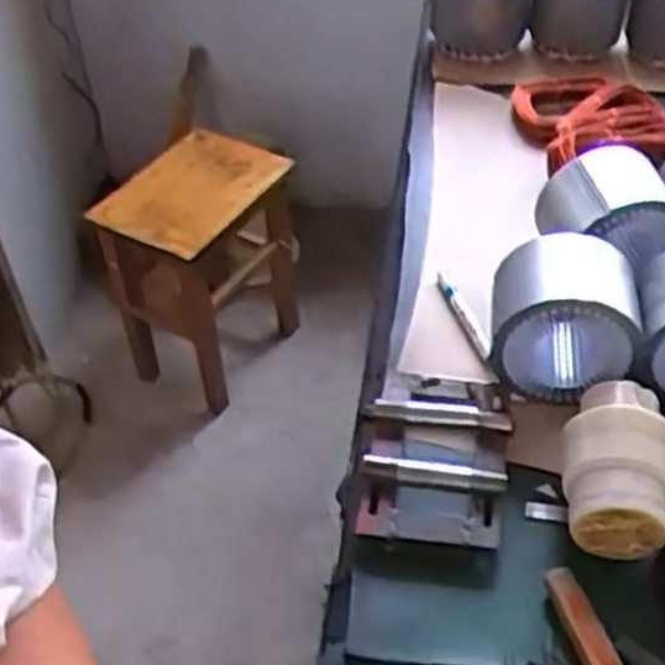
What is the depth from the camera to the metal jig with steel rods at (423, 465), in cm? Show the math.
Edge pixels: (359, 472), (507, 473)
True size across the view ≈ 14.5 cm
Size in the image = √((507 − 359)² + (473 − 472)²) = 148 px
Focal length ≈ 940 px
Depth = focal length × true size ÷ size in the image = 940 × 14.5 ÷ 148 = 92.1 cm
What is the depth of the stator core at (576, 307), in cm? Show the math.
Edge pixels: (566, 232), (566, 402)
True size across the view ≈ 18.0 cm
Size in the image = 402 − 232 = 170 px
Depth = focal length × true size ÷ size in the image = 940 × 18.0 ÷ 170 = 99.5 cm
